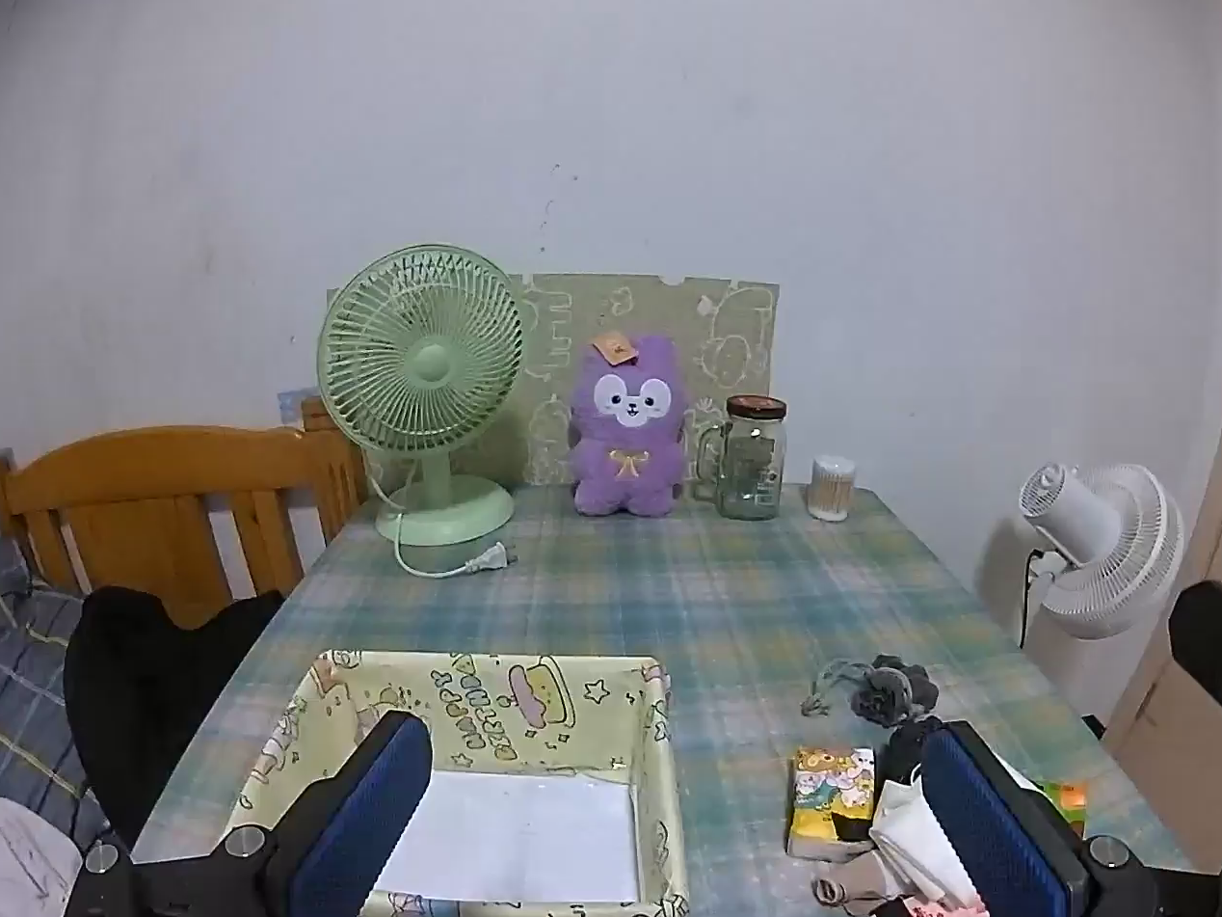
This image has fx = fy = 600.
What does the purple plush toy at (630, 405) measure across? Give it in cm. 12.9 cm
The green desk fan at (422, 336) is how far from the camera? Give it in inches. 19.5 in
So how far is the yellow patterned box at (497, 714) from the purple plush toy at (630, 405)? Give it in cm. 45.0 cm
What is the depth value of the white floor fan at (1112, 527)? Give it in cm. 70.5 cm
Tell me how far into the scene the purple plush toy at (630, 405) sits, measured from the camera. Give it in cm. 67.8 cm
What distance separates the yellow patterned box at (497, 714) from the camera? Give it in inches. 12.3 in
